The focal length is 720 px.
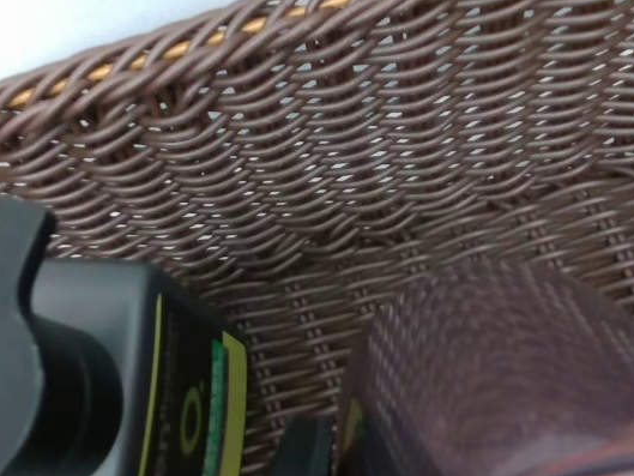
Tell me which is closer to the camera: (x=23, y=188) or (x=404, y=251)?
(x=23, y=188)

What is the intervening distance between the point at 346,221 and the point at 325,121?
4.6cm

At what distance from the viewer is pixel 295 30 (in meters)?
0.176

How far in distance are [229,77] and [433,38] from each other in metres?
0.052

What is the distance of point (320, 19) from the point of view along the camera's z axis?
0.176 metres

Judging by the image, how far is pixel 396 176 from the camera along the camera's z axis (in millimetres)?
228

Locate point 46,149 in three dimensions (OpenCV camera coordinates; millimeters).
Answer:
(-71, -23, 195)

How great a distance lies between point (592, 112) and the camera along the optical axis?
22.1 centimetres

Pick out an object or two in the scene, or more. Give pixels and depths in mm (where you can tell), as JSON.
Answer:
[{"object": "dark green pump bottle", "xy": [145, 414], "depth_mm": 143}, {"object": "mauve cup", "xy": [514, 391]}]

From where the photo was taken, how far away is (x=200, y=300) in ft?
0.616

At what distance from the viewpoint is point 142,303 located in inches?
5.74

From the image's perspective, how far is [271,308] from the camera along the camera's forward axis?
245 mm

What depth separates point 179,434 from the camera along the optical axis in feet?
0.532

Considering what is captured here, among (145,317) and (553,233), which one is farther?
(553,233)

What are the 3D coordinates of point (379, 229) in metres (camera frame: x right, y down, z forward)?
(0.021, -0.003, 0.244)

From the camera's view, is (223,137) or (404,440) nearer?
(404,440)

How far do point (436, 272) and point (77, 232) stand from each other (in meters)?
0.114
